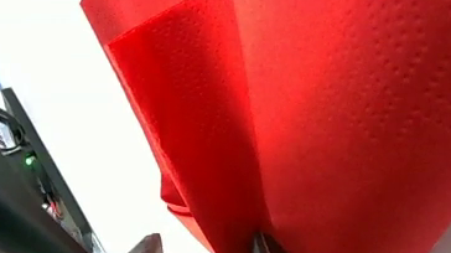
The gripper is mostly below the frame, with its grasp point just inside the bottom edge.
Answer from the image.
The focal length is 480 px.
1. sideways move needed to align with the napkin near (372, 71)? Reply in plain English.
Around 32 mm to the right.
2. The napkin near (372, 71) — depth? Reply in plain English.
Roughly 92 mm.
